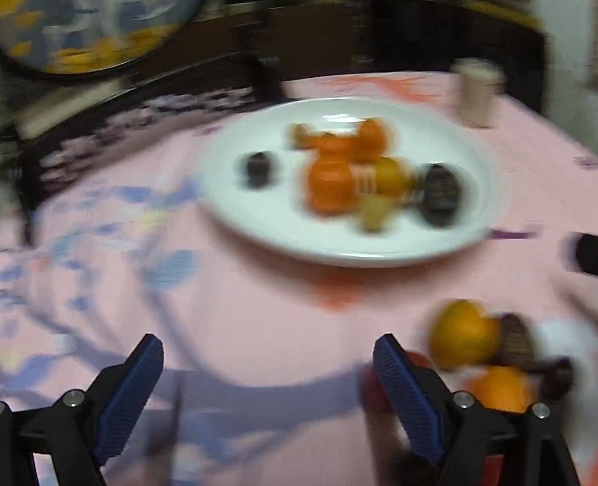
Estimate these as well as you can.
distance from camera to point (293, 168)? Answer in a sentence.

Seen from the camera, point (293, 168) lies at a depth of 27.3 centimetres.

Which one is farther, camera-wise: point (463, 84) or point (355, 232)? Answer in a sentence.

Between point (463, 84) and point (355, 232), the one lying at greater depth is point (463, 84).

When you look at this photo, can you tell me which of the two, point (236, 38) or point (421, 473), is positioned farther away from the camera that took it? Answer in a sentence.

From the camera's viewpoint, the farther of point (236, 38) and point (421, 473) is point (236, 38).

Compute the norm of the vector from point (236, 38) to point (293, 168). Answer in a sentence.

The vector from point (236, 38) to point (293, 168) has a length of 22.7 centimetres.

